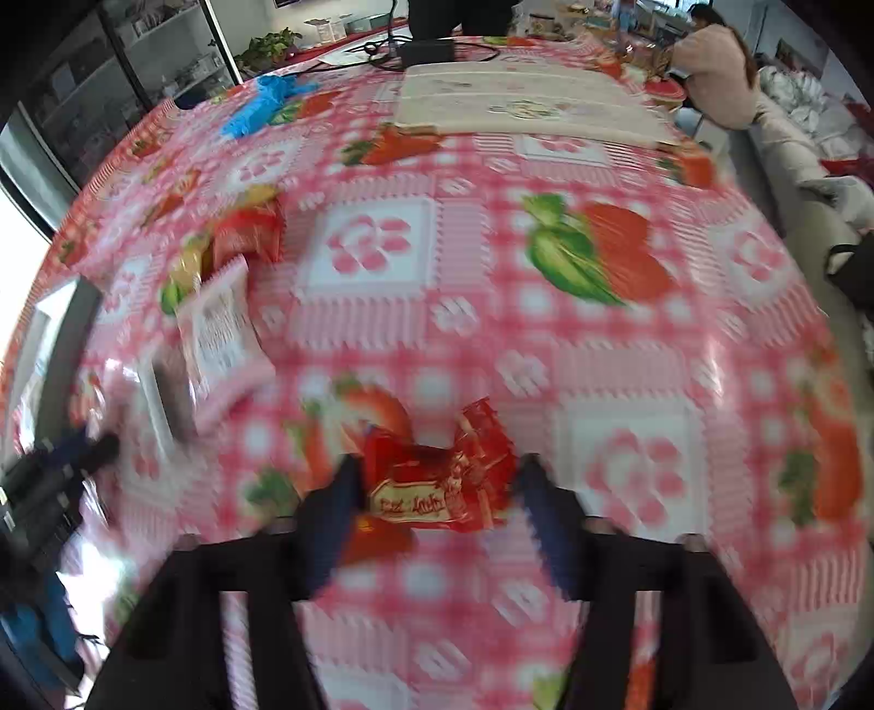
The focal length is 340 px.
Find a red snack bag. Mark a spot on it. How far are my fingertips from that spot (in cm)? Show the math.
Where the fingertips would meet: pixel (442, 467), depth: about 12.9 cm
Red snack bag: pixel (420, 486), depth: about 10.0 cm
Ahead = object depth - fingertip depth = 10.0 - 12.9 = -2.9 cm
Right of the fingertips: about -0.7 cm
Down from the fingertips: about -0.2 cm
Distance = sqrt(ahead^2 + right^2 + down^2) = sqrt((-2.9)^2 + (-0.7)^2 + (-0.2)^2) = 3.0 cm
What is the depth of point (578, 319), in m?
0.14
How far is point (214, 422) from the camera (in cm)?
14.0
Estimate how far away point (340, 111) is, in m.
0.25
